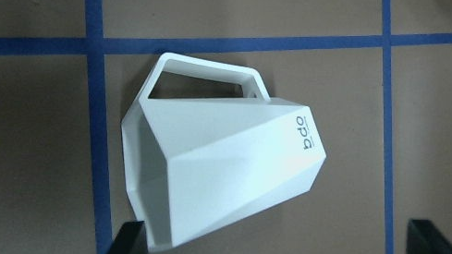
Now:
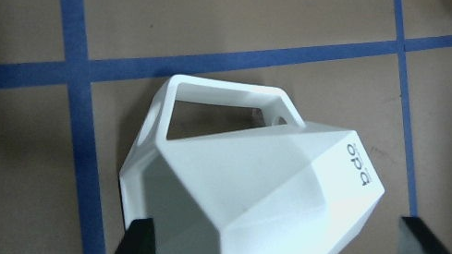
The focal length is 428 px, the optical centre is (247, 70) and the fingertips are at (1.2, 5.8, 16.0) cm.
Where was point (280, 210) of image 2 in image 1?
[220, 155]
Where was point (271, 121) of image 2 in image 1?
[247, 95]
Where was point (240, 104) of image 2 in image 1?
[222, 80]
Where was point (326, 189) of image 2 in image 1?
[269, 147]
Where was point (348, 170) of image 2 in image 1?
[294, 136]
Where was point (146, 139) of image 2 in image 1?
[137, 98]
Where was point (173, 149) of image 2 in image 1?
[150, 105]
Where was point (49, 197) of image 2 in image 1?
[69, 135]
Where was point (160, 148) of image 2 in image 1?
[141, 104]
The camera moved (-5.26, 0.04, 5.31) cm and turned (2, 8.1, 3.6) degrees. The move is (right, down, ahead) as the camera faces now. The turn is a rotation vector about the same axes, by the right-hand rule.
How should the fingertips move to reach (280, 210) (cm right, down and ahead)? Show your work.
Match in image 1: (220, 155)
Lens distortion: small
Without the rotation = (220, 155) rotated by (-2, -8.1, -3.6) degrees = (164, 176)
Disparity in x = 164 − 280 = -116 px
Pixels from centre = 164 − 247 = -83 px
Depth = (focal length × move right − pixels from centre × move ahead) / disparity = (428 × (-5.26) − (-83) × 5.31) / (-116) = (-2251.28 − (-440.73)) / (-116) = -1810.55 / (-116) = 15.6 cm
Right of the camera = (x − centre x) × depth / focal length = (280 − 247) × 15.6 / 428 = 1.2 cm
Down from the camera = (y − centre y) × depth / focal length = (210 − 70) × 15.6 / 428 = 5.1 cm
From the fingertips = (right, down, depth) − fingertips = (1.2, 5.1, 15.6) − (1.2, 5.8, 16.0) = (0.0, -0.7, -0.4) cm
Between the fingers? yes
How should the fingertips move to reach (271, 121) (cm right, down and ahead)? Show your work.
Match in image 1: (247, 95)
Lens distortion: small
Without the rotation = (247, 95) rotated by (-2, -8.1, -3.6) degrees = (188, 112)
Disparity in x = 188 − 271 = -83 px
Pixels from centre = 188 − 247 = -59 px
Depth = (focal length × move right − pixels from centre × move ahead) / disparity = (428 × (-5.26) − (-59) × 5.31) / (-83) = (-2251.28 − (-313.29)) / (-83) = -1937.99 / (-83) = 23.3 cm
Right of the camera = (x − centre x) × depth / focal length = (271 − 247) × 23.3 / 428 = 1.3 cm
Down from the camera = (y − centre y) × depth / focal length = (121 − 70) × 23.3 / 428 = 2.8 cm
From the fingertips = (right, down, depth) − fingertips = (1.3, 2.8, 23.3) − (1.2, 5.8, 16.0) = (0.1, -3.0, 7.3) cm
Between the fingers? no
